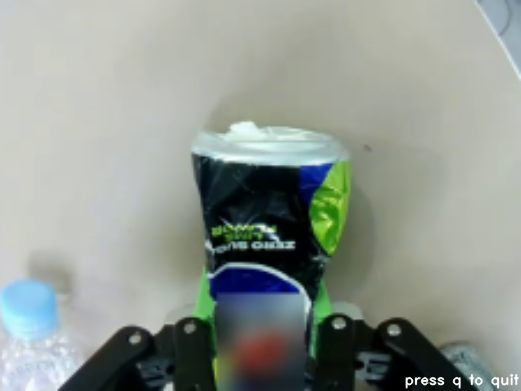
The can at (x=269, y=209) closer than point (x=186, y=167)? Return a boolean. true
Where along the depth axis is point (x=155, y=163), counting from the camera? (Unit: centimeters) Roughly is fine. Approximately 15 cm.
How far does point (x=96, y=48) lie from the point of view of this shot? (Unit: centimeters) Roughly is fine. 14 cm from the camera.
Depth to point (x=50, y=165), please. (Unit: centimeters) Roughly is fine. The camera is 15 cm from point (x=50, y=165).
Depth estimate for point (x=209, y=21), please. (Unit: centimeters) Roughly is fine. Point (x=209, y=21) sits about 14 cm away.
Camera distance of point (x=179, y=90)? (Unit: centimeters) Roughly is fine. The depth is 15 cm.
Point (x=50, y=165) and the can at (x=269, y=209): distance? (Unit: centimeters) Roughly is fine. The distance is about 11 cm.
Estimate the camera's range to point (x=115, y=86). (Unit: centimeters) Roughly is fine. 14 cm from the camera.
